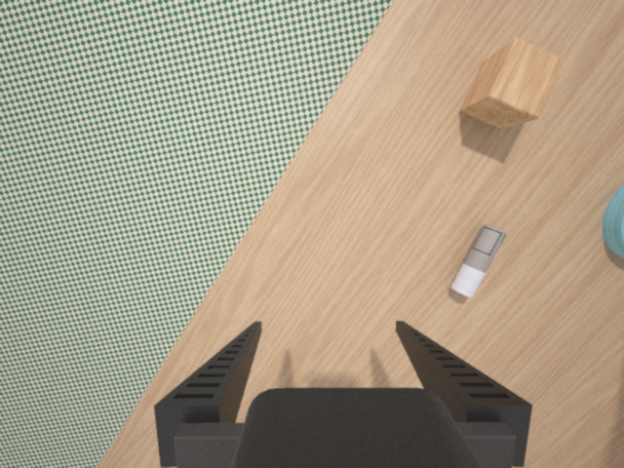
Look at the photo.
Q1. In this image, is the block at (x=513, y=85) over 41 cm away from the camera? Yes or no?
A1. no

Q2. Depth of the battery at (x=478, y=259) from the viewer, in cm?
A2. 25.5 cm

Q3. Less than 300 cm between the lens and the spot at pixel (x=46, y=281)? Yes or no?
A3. yes

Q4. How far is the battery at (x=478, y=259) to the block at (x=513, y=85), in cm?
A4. 14.7 cm

